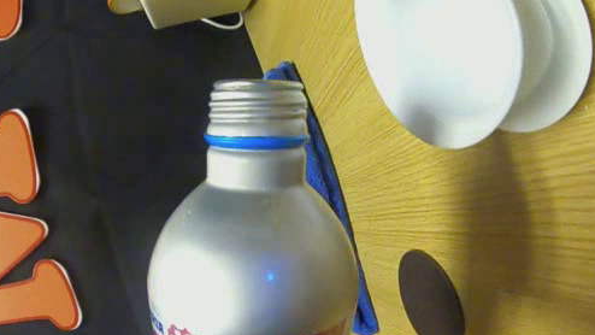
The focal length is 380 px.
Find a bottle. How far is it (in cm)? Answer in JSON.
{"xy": [255, 272], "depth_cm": 8.9}
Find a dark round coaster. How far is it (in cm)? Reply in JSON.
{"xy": [431, 303], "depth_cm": 25.4}
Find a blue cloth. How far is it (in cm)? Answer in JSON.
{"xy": [319, 162], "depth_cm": 39.1}
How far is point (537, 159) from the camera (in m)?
0.13
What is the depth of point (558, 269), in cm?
12.7
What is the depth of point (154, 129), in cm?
52.3
